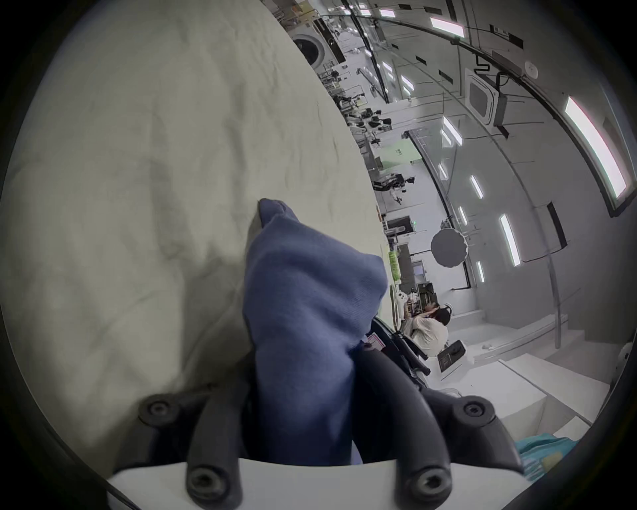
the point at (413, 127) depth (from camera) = 576 centimetres
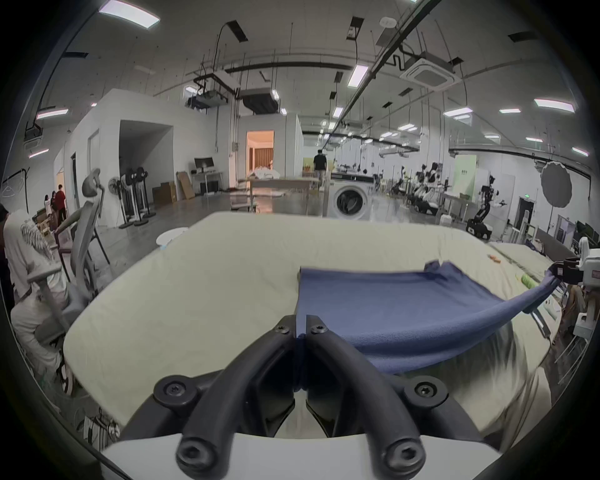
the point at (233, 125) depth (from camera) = 558 centimetres
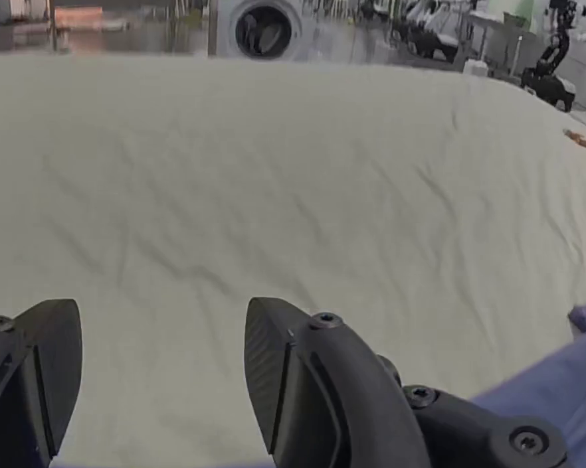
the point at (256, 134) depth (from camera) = 59 centimetres
